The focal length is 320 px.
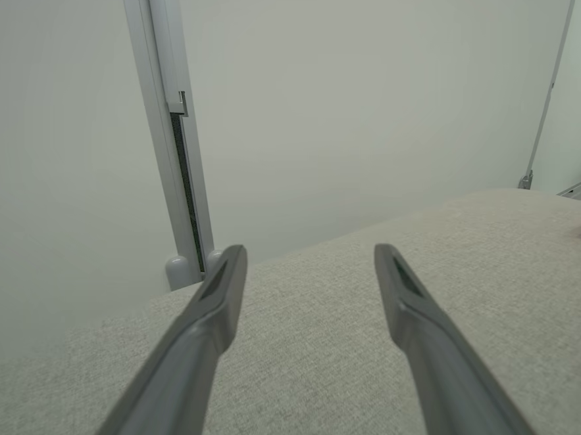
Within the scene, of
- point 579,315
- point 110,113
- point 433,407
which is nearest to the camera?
point 433,407

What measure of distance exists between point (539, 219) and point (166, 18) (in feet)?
1.802

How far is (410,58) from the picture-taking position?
2.072ft

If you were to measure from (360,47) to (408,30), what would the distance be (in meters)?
0.119

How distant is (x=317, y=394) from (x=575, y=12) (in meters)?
1.175

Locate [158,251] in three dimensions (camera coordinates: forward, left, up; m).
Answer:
(0.552, 0.219, -0.058)

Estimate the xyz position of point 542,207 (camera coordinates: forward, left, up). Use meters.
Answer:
(0.425, -0.358, 0.014)

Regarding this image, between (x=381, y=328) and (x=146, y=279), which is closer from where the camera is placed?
(x=381, y=328)

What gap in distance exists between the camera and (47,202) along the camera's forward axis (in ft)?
1.485

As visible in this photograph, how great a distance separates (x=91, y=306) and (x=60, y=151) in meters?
0.246

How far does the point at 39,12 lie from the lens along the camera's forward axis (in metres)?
0.384

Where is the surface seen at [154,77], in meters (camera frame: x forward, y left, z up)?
(0.464, 0.186, 0.193)

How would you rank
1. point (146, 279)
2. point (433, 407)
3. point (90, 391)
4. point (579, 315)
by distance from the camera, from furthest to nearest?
point (146, 279) > point (579, 315) > point (90, 391) > point (433, 407)

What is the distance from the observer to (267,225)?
617mm

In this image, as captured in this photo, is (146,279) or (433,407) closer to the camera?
(433,407)

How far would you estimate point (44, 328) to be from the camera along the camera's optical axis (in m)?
0.503

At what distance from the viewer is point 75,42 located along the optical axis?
1.342 ft

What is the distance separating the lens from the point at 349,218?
0.711 meters

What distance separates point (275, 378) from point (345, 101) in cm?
53.0

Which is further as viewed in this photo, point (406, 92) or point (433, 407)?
point (406, 92)

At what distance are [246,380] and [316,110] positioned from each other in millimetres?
492

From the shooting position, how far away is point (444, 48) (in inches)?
26.06

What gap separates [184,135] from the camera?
49.8 centimetres
